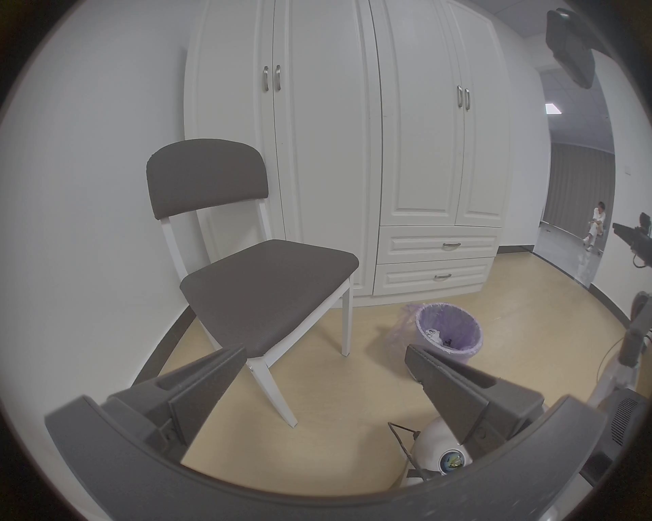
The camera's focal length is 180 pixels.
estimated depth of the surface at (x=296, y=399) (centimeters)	49.9
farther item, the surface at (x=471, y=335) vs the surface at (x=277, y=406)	surface at (x=471, y=335)
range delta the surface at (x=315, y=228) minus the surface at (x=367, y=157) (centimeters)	12.3
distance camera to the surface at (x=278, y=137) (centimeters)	55.4
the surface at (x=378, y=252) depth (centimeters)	77.6
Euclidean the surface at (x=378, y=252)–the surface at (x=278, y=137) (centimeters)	62.7
